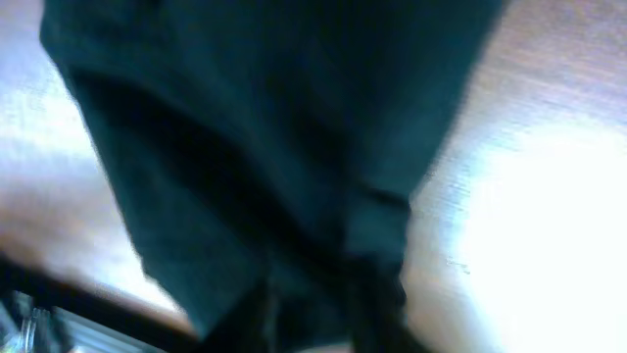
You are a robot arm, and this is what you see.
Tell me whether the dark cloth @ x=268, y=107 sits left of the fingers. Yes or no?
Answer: Yes
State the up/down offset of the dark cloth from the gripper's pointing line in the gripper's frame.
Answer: Up by 4.2cm
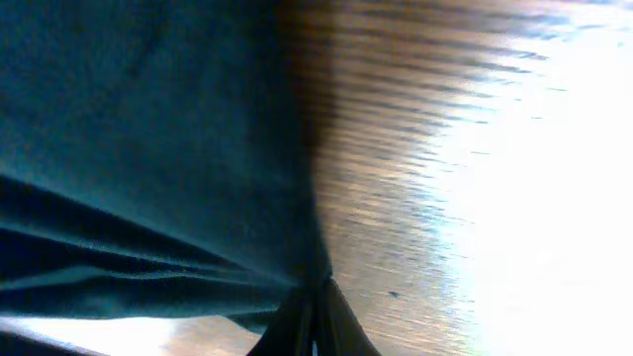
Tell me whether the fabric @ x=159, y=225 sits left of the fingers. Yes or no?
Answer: Yes
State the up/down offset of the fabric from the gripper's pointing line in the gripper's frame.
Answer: Up by 2.3cm
